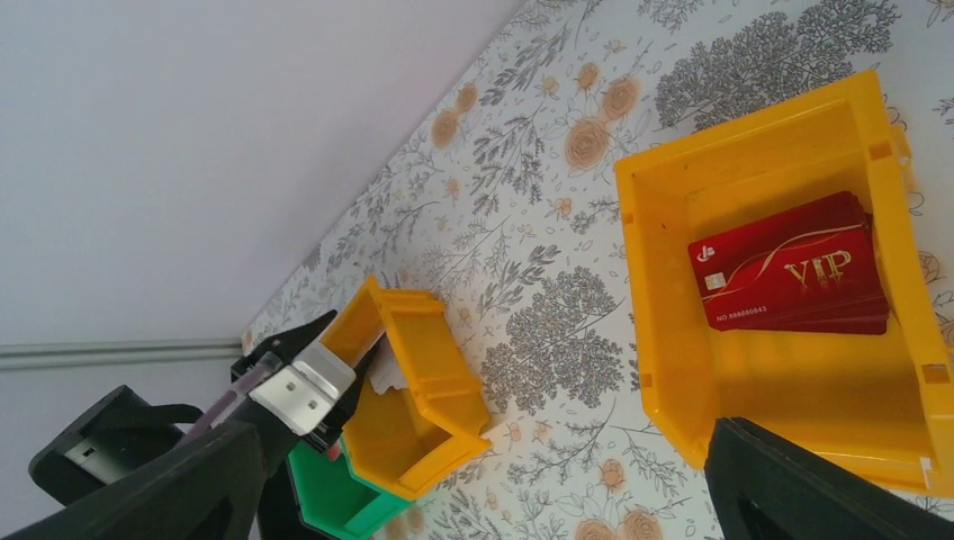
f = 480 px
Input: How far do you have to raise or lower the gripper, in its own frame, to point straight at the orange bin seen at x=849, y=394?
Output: down: 94 millimeters
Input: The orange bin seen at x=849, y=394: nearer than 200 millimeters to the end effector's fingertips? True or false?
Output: false
